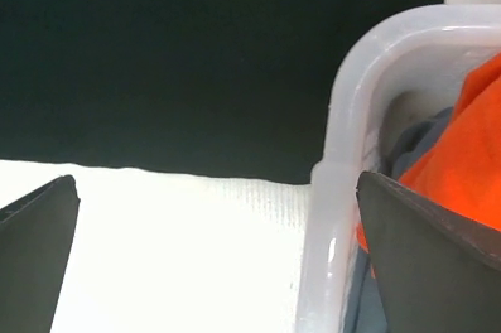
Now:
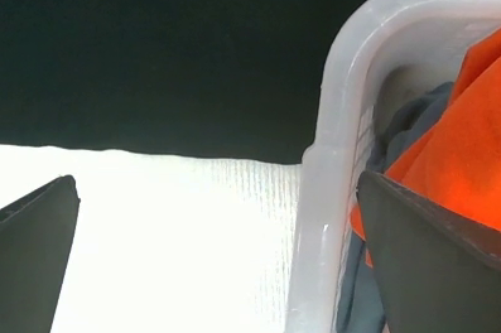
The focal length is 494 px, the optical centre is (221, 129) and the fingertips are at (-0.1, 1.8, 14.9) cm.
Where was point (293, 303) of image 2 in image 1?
[301, 312]
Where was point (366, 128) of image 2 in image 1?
[372, 147]
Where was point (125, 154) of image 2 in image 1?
[140, 172]
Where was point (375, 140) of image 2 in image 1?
[381, 161]
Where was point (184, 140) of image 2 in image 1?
[196, 157]
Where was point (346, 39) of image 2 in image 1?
[352, 64]
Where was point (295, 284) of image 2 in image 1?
[304, 293]
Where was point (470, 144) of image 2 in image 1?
[467, 160]
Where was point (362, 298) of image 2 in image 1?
[368, 311]
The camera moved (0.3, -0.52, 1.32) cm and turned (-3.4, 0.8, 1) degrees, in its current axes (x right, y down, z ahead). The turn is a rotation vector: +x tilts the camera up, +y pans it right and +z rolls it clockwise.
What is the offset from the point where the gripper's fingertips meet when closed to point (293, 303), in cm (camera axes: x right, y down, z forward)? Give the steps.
Match in image 1: (301, 312)
Lens distortion: small
Corrected for the turn = (301, 312) rotated by (3.4, -0.8, -1) degrees = (295, 278)
Disparity in y = 278 − 303 = -25 px
Pixels from centre = 278 − 129 = 149 px
Depth = (focal length × move down − pixels from centre × move ahead) ÷ disparity = (494 × (-0.52) − 149 × 1.32) ÷ (-25) = (-256.88 − 196.68) ÷ (-25) = -453.56 ÷ (-25) = 18.1 cm
Right of the camera = (x − centre x) × depth ÷ focal length = (293 − 221) × 18.1 ÷ 494 = 2.6 cm
Down from the camera = (y − centre y) × depth ÷ focal length = (303 − 129) × 18.1 ÷ 494 = 6.4 cm
Offset = (right, down, depth) − fingertips = (2.6, 6.4, 18.1) − (-0.1, 1.8, 14.9) = (2.7, 4.6, 3.2) cm
Between the fingers? no
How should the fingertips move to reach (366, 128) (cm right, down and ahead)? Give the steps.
Match in image 1: (372, 147)
Lens distortion: small, but the parallax is too slight for a reliable depth
Estimated depth ≈ 20.6 cm
Right of the camera = (x − centre x) × depth ÷ focal length = (366 − 221) × 20.6 ÷ 494 = 6.0 cm
Down from the camera = (y − centre y) × depth ÷ focal length = (128 − 129) × 20.6 ÷ 494 = 0.0 cm
Offset = (right, down, depth) − fingertips = (6.0, 0.0, 20.6) − (-0.1, 1.8, 14.9) = (6.1, -1.8, 5.7) cm
Between the fingers? no
